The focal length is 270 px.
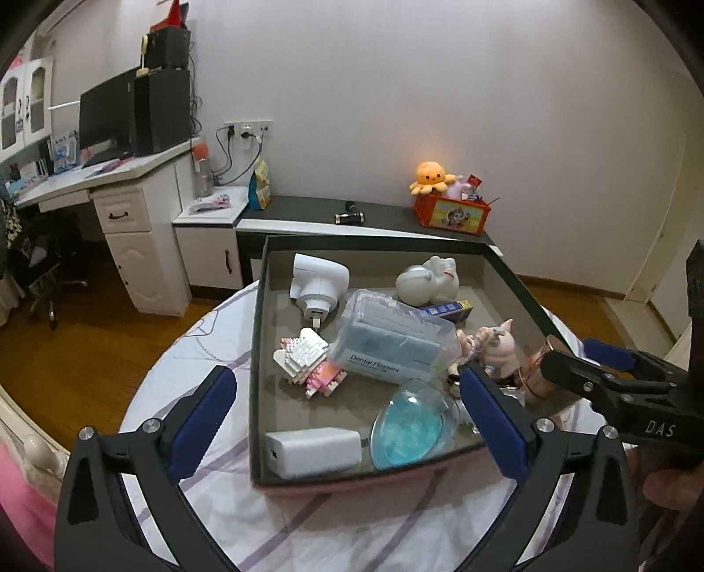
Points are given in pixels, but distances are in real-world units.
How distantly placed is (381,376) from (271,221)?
0.993 metres

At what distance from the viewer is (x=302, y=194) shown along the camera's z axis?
1303 millimetres

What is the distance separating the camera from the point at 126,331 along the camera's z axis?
0.992 m

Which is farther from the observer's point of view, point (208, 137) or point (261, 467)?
point (208, 137)

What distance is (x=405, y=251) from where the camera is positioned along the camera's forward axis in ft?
1.031

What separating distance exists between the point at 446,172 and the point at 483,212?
0.284 m

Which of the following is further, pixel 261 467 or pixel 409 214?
pixel 409 214

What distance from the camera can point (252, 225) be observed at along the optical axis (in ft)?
3.381

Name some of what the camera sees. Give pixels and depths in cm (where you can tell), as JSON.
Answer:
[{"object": "orange plush octopus", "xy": [431, 175], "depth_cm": 107.6}, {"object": "low dark cabinet", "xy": [378, 219], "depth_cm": 117.0}, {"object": "dark shallow box", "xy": [258, 352], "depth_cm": 17.8}, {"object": "red box", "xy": [453, 216], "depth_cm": 115.0}, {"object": "white desk", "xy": [110, 188]}, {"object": "blue-and-gold carton", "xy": [447, 310], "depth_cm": 26.7}]

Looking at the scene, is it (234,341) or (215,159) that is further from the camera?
(215,159)

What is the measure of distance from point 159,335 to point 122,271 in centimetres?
34.9

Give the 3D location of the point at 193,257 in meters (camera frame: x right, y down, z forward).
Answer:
(-0.686, -0.145, 1.081)

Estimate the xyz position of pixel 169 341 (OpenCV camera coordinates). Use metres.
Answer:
(-0.791, 0.233, 1.020)

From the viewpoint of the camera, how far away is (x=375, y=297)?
7.17 inches

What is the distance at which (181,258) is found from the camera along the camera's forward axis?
1.081 meters

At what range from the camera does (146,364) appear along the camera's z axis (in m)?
0.900

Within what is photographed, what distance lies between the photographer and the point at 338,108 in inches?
40.65

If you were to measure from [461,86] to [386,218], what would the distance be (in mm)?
777
